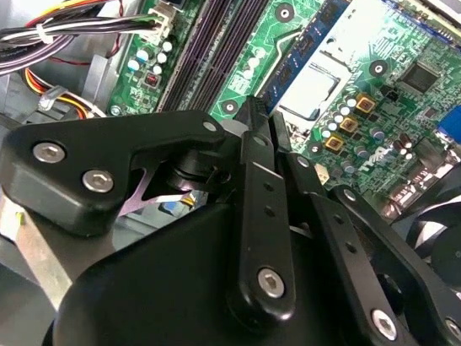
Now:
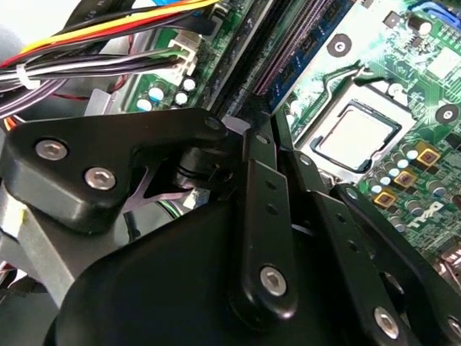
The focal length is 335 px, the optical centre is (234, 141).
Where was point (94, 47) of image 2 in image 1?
[92, 12]
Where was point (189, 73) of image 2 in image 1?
[165, 35]
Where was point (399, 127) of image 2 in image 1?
[339, 79]
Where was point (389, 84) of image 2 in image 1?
[327, 44]
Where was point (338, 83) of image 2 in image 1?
[286, 43]
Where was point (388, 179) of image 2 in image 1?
[334, 125]
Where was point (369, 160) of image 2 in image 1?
[318, 109]
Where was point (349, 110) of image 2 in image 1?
hidden
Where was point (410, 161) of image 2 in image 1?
[351, 109]
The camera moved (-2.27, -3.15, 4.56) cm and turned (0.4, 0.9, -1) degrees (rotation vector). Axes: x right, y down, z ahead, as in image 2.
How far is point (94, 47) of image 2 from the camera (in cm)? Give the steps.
Same point in image 1: (92, 12)
Lens distortion: small
Without the rotation = (92, 12) rotated by (-0.4, -0.9, 1) degrees = (88, 11)
Disparity in y = 11 - 47 = -36 px
Pixels from centre = 11 - 141 = -130 px
Depth = (focal length * move down - pixels from centre * move ahead) / disparity = (335 * (-3.15) - (-130) * 4.56) / (-36) = (-1055.25 - (-592.8)) / (-36) = -462.45 / (-36) = 12.8 cm
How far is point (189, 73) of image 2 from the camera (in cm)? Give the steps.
Same point in image 1: (165, 35)
Lens distortion: small
Without the rotation = (165, 35) rotated by (-0.4, -0.9, 1) degrees = (161, 36)
Disparity in y = 36 - 73 = -37 px
Pixels from centre = 36 - 141 = -105 px
Depth = (focal length * move down - pixels from centre * move ahead) / disparity = (335 * (-3.15) - (-105) * 4.56) / (-37) = (-1055.25 - (-478.8)) / (-37) = -576.45 / (-37) = 15.6 cm
